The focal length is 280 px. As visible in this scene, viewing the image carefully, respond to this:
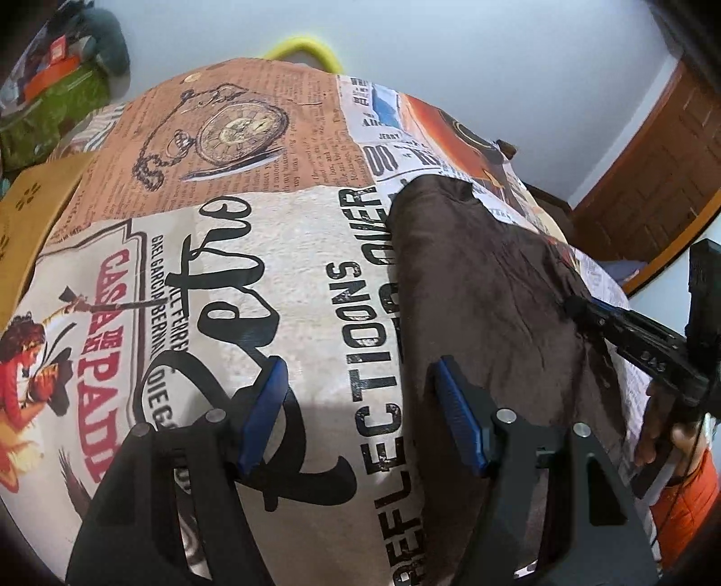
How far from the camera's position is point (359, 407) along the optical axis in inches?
4.70

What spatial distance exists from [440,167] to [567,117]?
175.9cm

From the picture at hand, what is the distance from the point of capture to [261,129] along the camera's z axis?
299 millimetres

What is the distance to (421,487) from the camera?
4.21 inches

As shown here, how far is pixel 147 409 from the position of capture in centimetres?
9.9

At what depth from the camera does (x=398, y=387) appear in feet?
0.413

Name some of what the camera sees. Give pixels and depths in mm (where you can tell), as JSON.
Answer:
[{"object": "wooden door", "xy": [654, 176]}, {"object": "dark brown garment", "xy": [487, 280], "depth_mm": 170}, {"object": "printed tablecloth", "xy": [253, 253], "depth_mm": 187}, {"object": "tan board", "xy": [32, 212]}]

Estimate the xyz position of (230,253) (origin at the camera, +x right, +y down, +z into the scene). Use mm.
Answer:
(-98, -28, 188)

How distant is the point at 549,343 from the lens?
0.511ft

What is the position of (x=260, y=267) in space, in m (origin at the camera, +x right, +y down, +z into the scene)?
(-0.068, -0.016, 0.177)

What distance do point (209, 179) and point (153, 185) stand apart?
7.7 cm

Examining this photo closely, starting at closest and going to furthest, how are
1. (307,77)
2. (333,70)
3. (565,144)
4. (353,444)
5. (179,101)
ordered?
(353,444) < (179,101) < (307,77) < (333,70) < (565,144)

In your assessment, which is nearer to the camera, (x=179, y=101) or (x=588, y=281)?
(x=588, y=281)

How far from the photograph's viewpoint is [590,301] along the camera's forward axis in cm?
17.0

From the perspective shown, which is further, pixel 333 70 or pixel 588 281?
pixel 333 70

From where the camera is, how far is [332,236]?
0.678 ft

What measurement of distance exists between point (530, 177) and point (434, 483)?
2.126 m

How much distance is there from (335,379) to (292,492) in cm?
5.8
